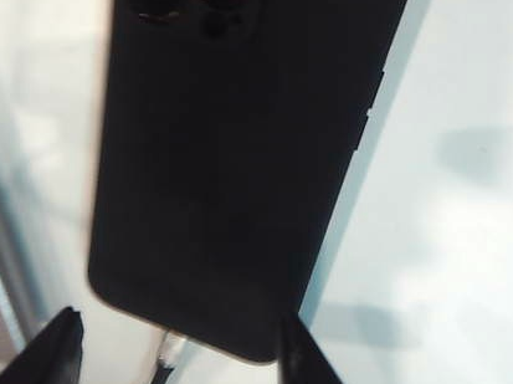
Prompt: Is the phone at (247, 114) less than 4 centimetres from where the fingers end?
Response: no

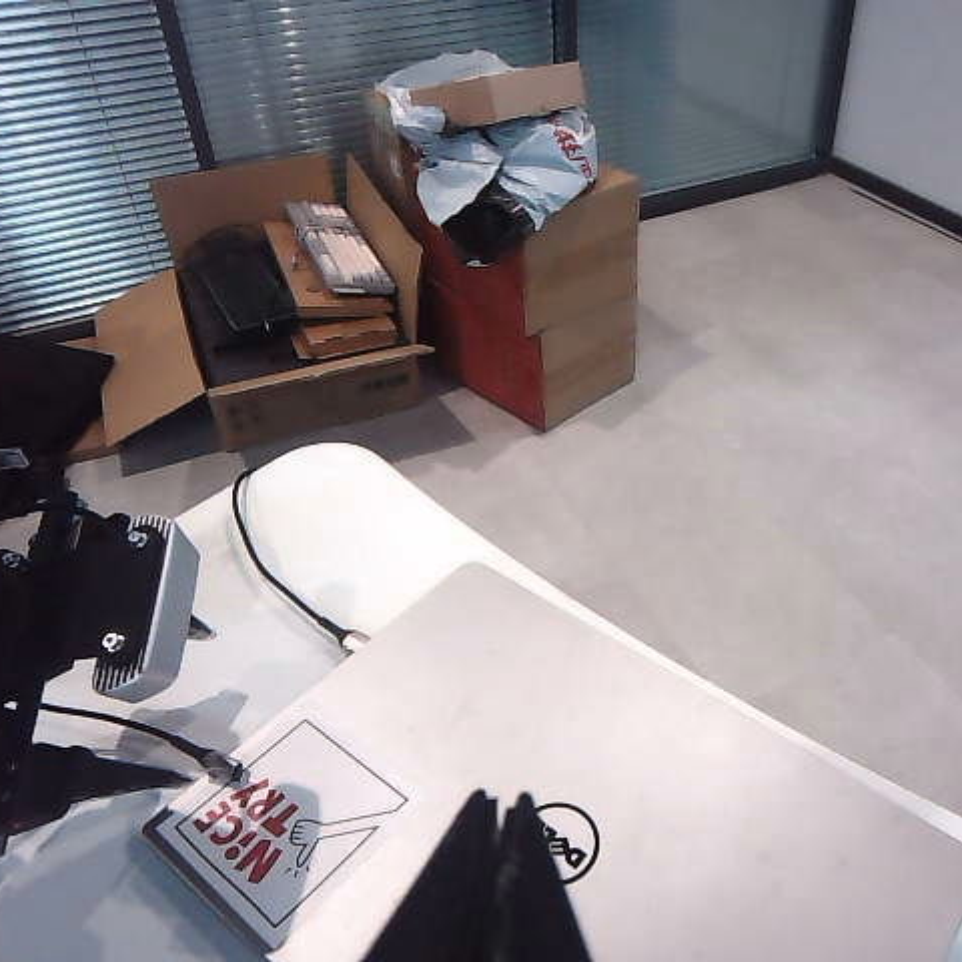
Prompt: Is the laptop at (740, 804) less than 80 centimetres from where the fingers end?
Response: yes

